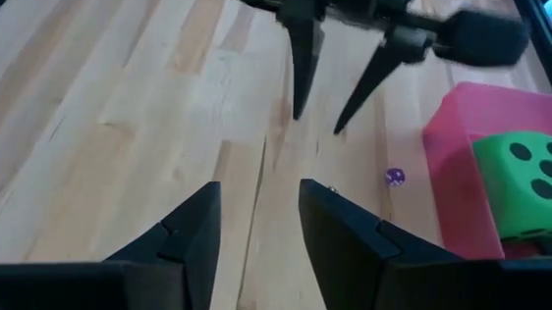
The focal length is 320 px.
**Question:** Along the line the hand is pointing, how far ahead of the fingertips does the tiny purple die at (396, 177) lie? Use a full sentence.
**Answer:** Depth-wise, along the approach, the tiny purple die at (396, 177) lies in front of the fingers by 7.4 inches.

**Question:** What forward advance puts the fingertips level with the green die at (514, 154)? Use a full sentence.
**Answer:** Moving straight along its axis, the tool tip reaches the level of the green die at (514, 154) after 5.5 inches.

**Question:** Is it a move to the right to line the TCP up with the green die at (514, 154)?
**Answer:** Yes

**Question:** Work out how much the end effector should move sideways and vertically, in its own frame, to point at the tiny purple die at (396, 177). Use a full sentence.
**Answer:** To center the tiny purple die at (396, 177) on the tool axis, the gripper moves 5.8 inches to the right and 3.3 inches down.

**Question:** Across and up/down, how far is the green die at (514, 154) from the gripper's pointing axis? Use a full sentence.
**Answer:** To line the gripper up with the green die at (514, 154) in its own frame, it should move 8.4 inches to the right and 1.6 inches down.

